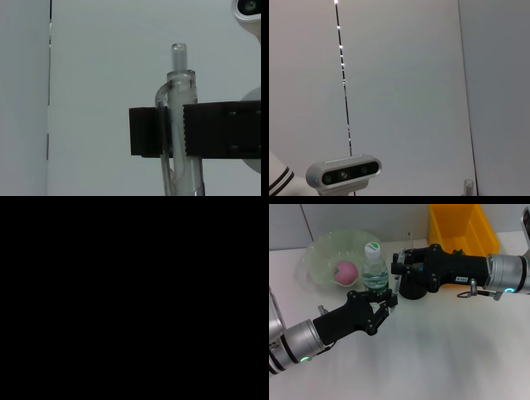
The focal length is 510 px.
Estimate the distance from the camera to the surface at (99,139). I need it in centimeters. Just the number. Answer: 83.7
Estimate the distance from the camera to the surface at (99,58). I need it in centimeters. Just the number. Answer: 84.3
Estimate the distance from the camera to the surface at (142,60). I need it in centimeters. Just the number. Answer: 82.6
Estimate the distance from the camera to the surface at (79,9). I need it in centimeters. Just the number. Answer: 85.6
Estimate the distance from the camera to the surface at (61,11). I need it in centimeters. Just the number. Answer: 86.4
Estimate the distance from the camera to the surface at (111,84). I need it in centimeters. Just the number. Answer: 83.6
What distance separates the surface at (245,60) from the surface at (61,11)? I need it in centimeters. Just the number. Answer: 31.0
